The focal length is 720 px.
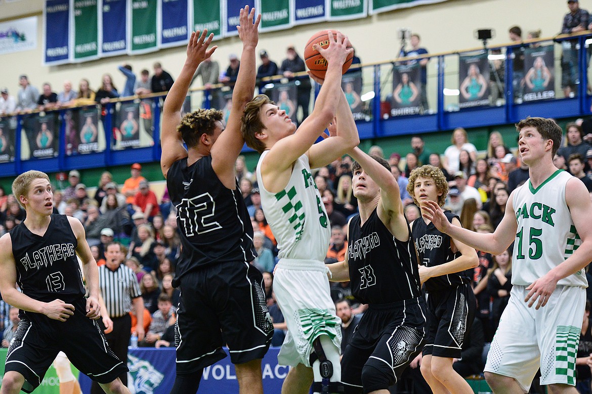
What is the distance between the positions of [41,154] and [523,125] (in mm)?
16626

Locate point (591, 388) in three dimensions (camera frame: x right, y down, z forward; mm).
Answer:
(3378, 2184, 8219)

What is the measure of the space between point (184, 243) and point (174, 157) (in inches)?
24.9

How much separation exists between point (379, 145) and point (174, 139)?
451 inches

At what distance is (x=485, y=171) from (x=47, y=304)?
336 inches

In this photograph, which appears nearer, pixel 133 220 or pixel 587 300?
pixel 587 300

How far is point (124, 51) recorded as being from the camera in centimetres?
2184

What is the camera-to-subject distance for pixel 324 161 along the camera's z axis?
199 inches

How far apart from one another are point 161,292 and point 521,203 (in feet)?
27.9

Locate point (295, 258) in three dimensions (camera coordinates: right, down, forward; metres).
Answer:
(0.00, 0.40, 4.73)

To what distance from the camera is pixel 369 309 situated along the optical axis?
5.54m

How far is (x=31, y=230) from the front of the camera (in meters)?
6.32

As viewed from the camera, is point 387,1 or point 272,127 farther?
point 387,1

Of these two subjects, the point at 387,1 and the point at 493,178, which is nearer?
the point at 493,178

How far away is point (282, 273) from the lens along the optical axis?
15.6 feet

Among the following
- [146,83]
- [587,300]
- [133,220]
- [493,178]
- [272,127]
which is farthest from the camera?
[146,83]

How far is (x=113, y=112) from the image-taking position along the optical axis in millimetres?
18500

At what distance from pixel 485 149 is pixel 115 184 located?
9.42 m

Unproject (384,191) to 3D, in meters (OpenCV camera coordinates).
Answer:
(0.64, -0.04, 5.20)

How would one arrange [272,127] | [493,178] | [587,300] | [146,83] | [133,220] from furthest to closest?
[146,83], [133,220], [493,178], [587,300], [272,127]

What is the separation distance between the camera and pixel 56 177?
2006cm

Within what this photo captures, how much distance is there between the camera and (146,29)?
2148cm

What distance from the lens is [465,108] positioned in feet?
48.8
